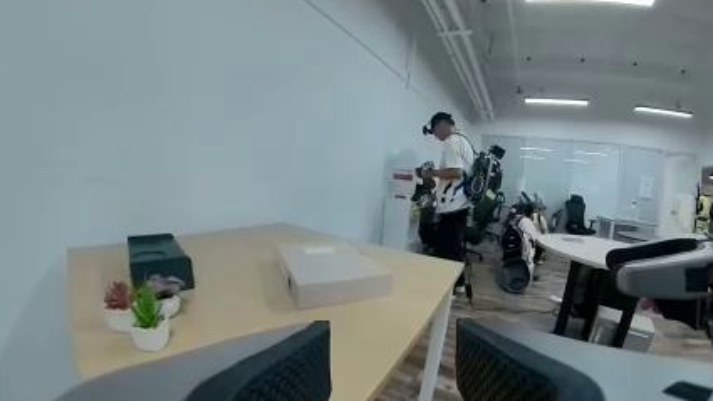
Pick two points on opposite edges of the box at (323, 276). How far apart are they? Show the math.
True size ≈ 23.3 cm
Edges: (287, 276), (391, 276)
Size in pixels = 391 − 287 = 104 px
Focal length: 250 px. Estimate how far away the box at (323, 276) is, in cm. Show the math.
Depth = focal length × true size / size in pixels = 250 × 23.3 / 104 = 56.0 cm
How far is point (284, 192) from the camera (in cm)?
133.2
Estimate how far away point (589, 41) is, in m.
3.10
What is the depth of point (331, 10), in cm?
143.5
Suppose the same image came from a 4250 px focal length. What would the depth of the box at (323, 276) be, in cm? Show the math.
Depth = focal length × true size / size in pixels = 4250 × 23.3 / 104 = 952.2 cm
